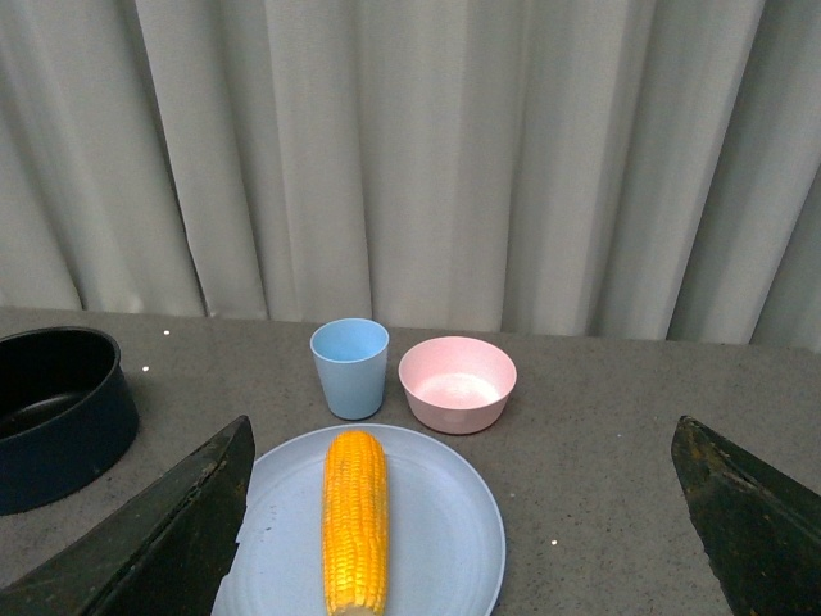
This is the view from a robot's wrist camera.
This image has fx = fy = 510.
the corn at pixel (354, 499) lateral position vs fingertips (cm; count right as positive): -5.1
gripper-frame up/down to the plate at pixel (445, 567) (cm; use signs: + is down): 28.2
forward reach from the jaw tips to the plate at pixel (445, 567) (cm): 15.7
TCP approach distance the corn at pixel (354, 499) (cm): 18.3
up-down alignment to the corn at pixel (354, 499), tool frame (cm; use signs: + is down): 24.0
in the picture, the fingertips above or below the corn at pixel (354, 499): above
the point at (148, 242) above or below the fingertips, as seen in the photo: above
